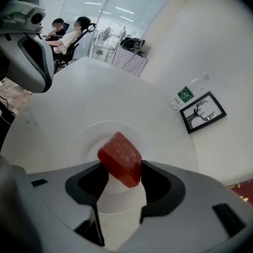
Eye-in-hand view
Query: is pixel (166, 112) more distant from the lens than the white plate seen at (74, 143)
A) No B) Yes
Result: B) Yes
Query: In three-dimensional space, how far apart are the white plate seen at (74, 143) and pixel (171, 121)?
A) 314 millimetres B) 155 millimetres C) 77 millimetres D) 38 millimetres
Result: A) 314 millimetres
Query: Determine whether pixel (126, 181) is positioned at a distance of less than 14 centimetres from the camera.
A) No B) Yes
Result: B) Yes
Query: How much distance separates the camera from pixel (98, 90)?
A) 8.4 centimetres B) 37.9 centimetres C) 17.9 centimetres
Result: C) 17.9 centimetres
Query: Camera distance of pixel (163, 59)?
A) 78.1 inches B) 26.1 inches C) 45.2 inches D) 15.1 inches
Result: B) 26.1 inches
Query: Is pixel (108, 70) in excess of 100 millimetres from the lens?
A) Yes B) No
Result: A) Yes
